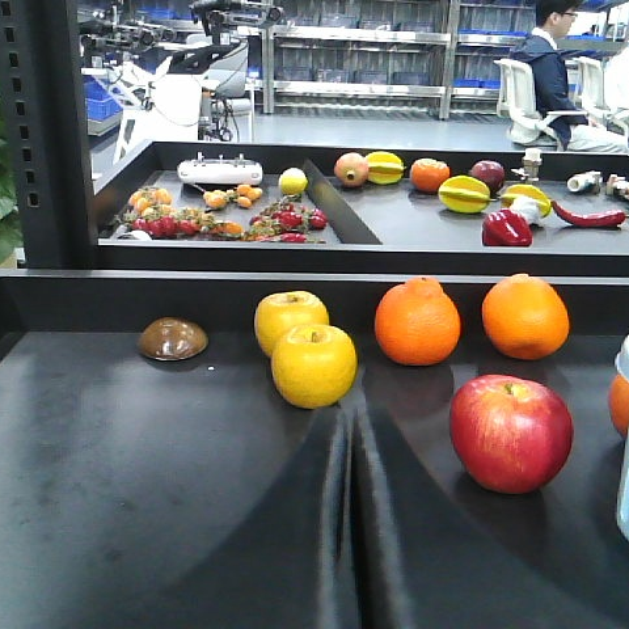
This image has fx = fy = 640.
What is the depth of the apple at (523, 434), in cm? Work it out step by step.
Real size ~ 9.3 cm
Endpoints: (451, 434), (571, 434)
Size in pixels = 571 - 451 = 120 px
Distance = focal length * real size / size in pixels = 640 * 9.3 / 120 = 49.6 cm
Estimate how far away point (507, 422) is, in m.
0.499
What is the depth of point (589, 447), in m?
0.595
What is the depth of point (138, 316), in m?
0.756
